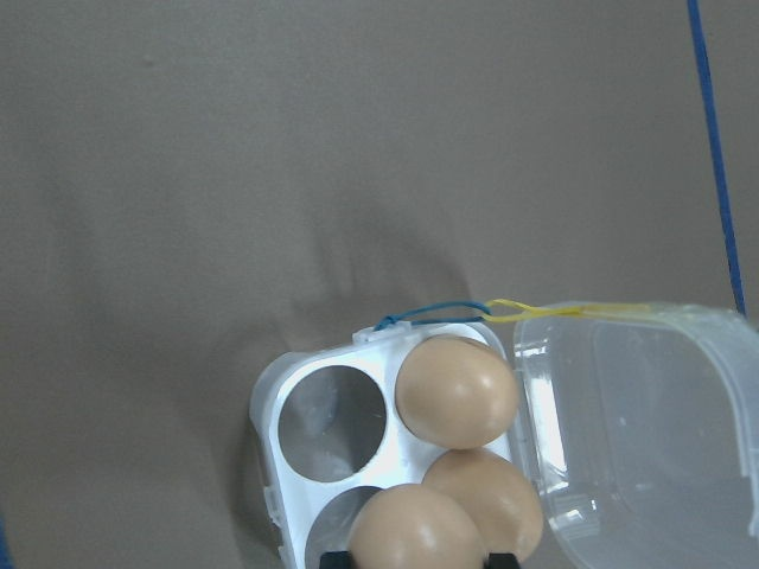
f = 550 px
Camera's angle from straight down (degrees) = 24°
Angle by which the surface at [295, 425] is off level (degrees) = 6°
